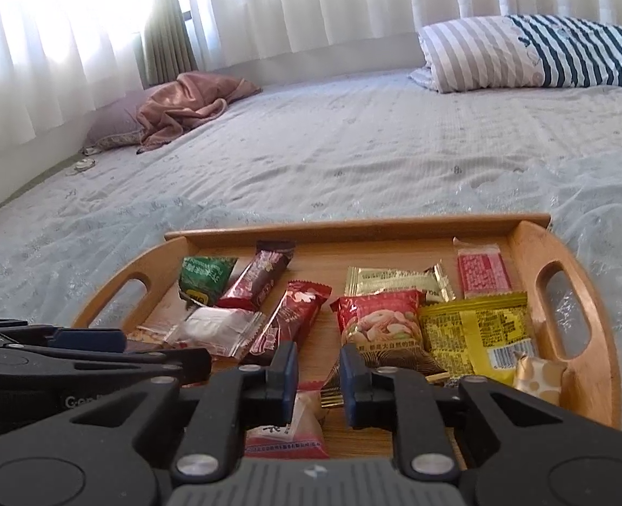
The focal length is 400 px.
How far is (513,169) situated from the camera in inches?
17.99

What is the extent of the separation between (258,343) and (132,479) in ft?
0.659

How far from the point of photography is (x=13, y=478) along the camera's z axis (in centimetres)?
4.3

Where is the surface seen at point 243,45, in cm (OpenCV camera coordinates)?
(-29.7, -90.8, 159.3)

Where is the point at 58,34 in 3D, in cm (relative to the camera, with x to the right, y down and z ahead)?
(-88.1, -75.5, 104.8)

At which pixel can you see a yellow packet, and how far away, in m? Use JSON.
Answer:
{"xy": [479, 333], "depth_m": 0.219}

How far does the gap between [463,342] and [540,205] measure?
9.07 inches

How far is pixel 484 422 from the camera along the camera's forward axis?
6.8cm

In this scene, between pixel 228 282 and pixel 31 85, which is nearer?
pixel 228 282

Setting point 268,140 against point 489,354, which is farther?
point 268,140

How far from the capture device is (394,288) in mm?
272

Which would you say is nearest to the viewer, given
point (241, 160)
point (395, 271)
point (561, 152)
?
point (395, 271)

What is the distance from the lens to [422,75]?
1.141m

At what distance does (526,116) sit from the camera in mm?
699

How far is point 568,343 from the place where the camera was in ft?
0.662

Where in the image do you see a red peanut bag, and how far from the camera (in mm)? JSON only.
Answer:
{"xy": [379, 327], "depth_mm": 209}

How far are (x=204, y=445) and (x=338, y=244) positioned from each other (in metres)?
0.309

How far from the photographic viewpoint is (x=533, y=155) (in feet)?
1.631

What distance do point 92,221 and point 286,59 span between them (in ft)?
4.304
